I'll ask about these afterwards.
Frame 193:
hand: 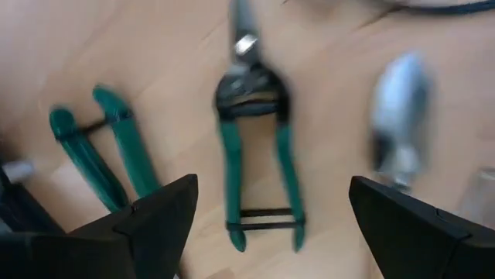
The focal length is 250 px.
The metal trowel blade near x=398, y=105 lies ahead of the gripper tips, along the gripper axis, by 3.9 centimeters.
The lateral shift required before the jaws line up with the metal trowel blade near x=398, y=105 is 7.1 centimeters to the right.
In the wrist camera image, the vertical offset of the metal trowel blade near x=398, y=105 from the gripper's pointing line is 2.8 centimeters up.
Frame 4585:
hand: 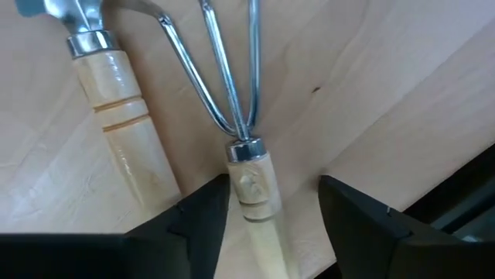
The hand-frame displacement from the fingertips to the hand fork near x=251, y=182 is 0.9 centimeters to the left, 0.9 centimeters up and 1.4 centimeters back.
